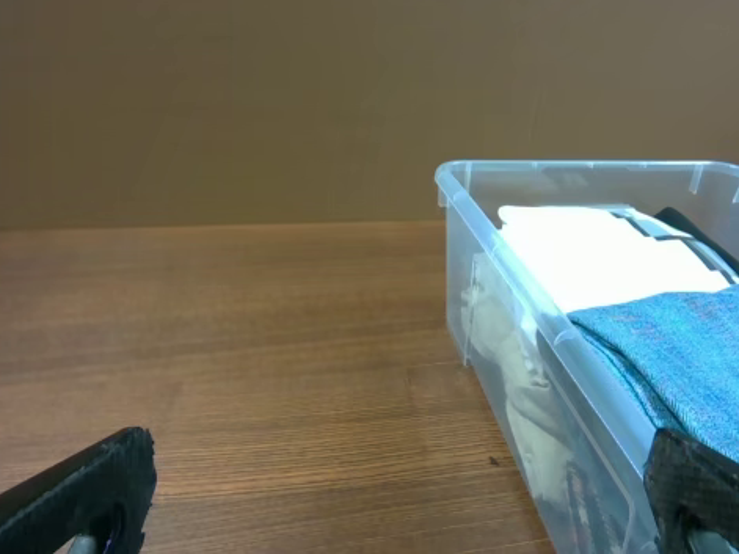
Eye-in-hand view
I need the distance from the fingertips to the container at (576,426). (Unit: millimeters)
147
